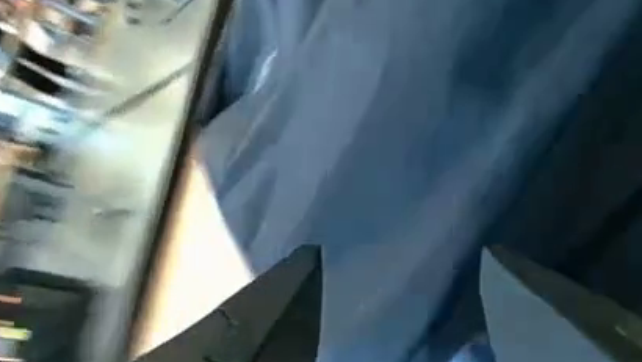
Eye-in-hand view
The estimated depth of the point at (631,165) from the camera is 14.4 cm.
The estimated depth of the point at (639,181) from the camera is 14.5 cm.
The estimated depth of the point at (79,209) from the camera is 377.9 cm.
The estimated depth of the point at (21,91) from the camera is 421.5 cm.
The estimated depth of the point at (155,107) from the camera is 349.5 cm.
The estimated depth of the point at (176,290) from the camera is 49.5 cm.
